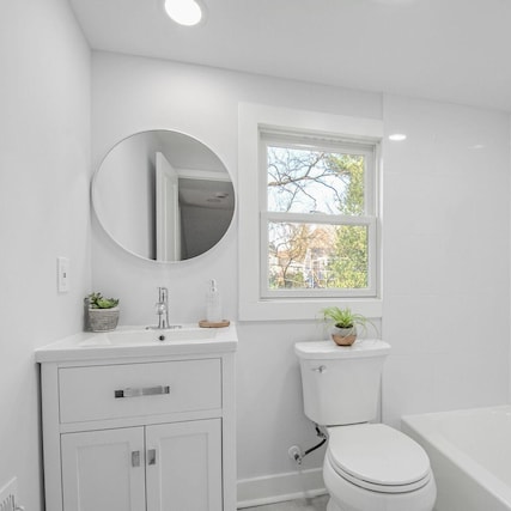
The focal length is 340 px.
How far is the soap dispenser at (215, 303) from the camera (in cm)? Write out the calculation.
Edges: (214, 279), (214, 322)
Real span ≈ 20.8 cm
Apparent span = 322 − 279 = 43 px
Depth = focal length × real span ÷ apparent span = 340 × 20.8 ÷ 43 = 164.5 cm
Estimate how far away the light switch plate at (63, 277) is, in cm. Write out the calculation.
Edges: (62, 257), (62, 293)
Real span ≈ 13.4 cm
Apparent span = 293 − 257 = 36 px
Depth = focal length × real span ÷ apparent span = 340 × 13.4 ÷ 36 = 126.6 cm
